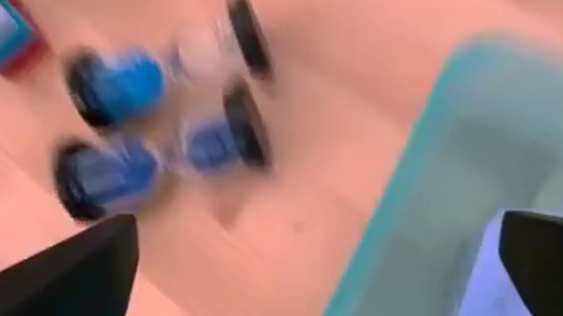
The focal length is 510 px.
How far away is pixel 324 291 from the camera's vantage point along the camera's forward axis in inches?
9.90

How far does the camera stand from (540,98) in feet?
0.83

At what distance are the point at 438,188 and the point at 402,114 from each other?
4.2 centimetres

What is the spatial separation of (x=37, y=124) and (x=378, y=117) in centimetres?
19.9

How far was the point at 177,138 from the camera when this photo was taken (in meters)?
0.28

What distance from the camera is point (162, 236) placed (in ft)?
0.90

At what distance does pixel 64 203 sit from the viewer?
0.24m

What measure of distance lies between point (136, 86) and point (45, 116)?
0.08 metres

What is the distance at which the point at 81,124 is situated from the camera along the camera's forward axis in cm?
29.8

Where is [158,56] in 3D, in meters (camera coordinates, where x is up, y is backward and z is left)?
(0.060, -0.299, 0.072)

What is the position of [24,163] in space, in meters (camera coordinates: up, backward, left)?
(-0.003, -0.299, 0.151)

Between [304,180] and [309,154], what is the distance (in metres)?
0.01

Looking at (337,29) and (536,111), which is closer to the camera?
(536,111)

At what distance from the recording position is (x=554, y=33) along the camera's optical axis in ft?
0.85

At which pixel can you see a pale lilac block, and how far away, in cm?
(494, 294), 18.5 cm

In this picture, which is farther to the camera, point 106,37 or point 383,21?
point 106,37

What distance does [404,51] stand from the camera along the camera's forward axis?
27.1cm

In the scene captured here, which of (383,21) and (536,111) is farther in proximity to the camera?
(383,21)
